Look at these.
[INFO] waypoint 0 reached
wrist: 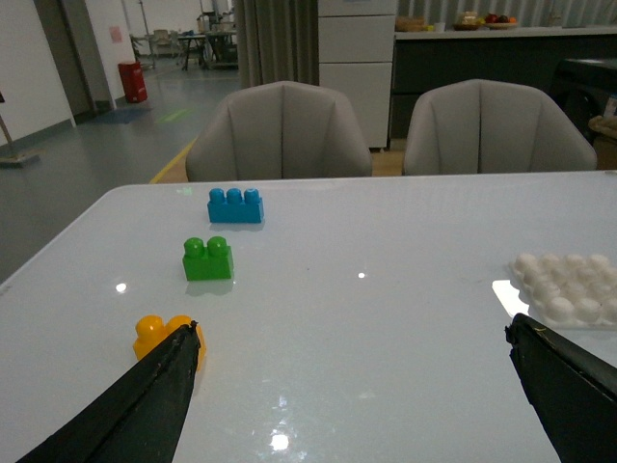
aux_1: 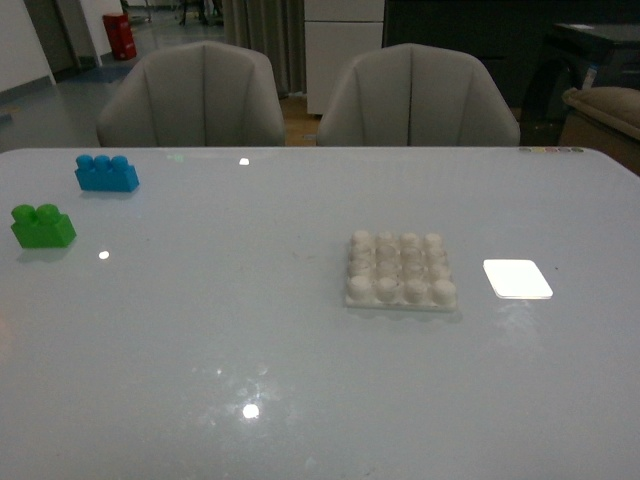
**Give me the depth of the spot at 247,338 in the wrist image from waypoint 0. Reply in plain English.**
Roughly 17.9 inches.

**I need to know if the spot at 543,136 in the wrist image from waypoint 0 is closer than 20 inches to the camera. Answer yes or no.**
no

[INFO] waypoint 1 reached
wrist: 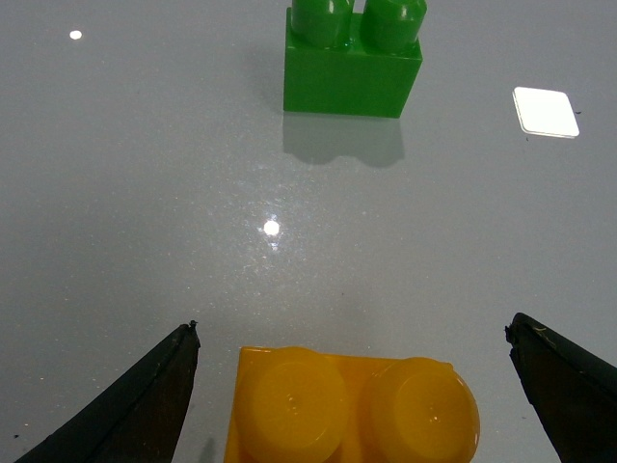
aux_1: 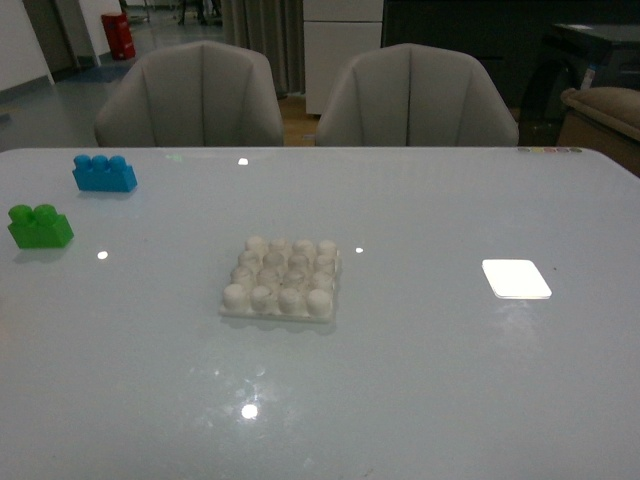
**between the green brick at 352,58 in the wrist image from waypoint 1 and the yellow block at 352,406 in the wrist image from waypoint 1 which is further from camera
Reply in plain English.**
The green brick is further.

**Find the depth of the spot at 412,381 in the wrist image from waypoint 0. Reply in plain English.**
Maybe 15.5 inches.

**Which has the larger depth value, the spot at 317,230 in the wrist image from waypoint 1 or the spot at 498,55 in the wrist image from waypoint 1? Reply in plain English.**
The spot at 498,55 in the wrist image from waypoint 1 sits farther back.

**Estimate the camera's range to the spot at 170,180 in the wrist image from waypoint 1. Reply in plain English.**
I'd estimate 7.2 inches.

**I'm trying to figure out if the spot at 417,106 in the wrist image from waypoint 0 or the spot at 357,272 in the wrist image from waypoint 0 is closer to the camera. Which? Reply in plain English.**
That would be the spot at 357,272 in the wrist image from waypoint 0.

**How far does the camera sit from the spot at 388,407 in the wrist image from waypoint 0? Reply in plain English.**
Its depth is about 14.5 inches.

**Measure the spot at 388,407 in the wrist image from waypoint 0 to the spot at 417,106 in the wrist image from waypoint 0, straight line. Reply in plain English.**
33.8 inches

